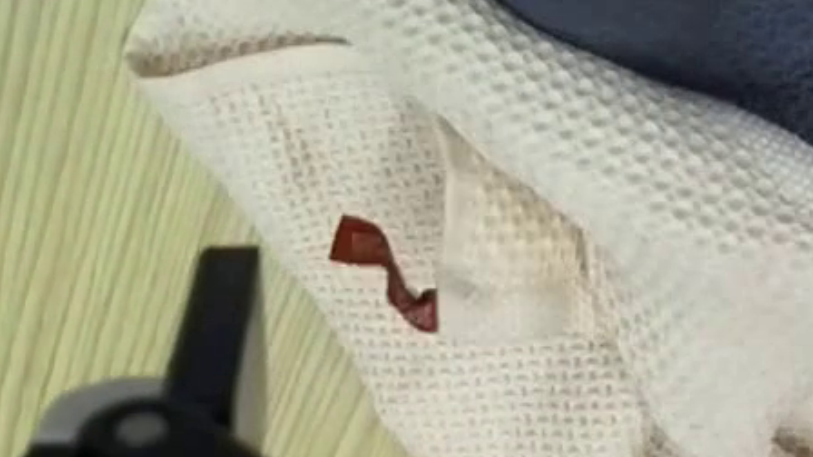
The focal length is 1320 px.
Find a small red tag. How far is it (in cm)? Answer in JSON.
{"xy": [363, 251], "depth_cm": 36.5}
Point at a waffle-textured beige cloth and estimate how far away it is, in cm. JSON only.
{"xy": [661, 390], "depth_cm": 33.9}
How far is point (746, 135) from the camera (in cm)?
31.9
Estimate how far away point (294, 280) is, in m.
0.410
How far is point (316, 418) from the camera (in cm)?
43.4
